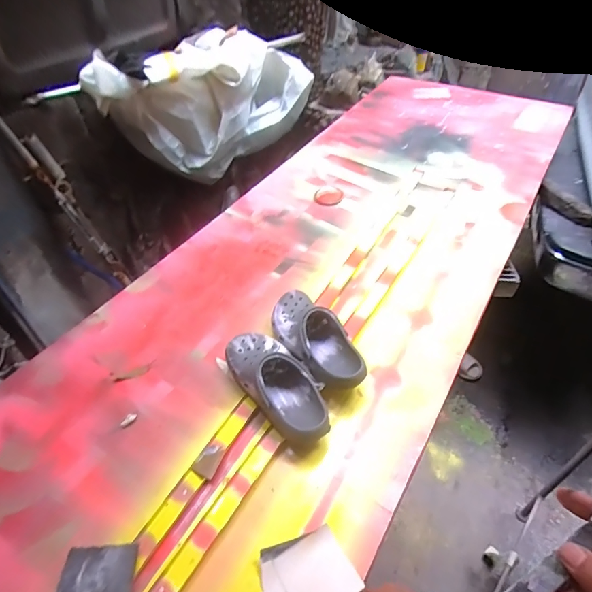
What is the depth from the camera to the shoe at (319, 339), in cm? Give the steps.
Edges: (279, 298), (359, 384)
Physical span across the line of sight ≈ 25.9 cm
Apparent span = √((359 - 279)² + (384 - 298)²) = 117 px
Focal length ≈ 390 px
Depth = focal length × physical span / apparent span = 390 × 25.9 / 117 = 86.3 cm
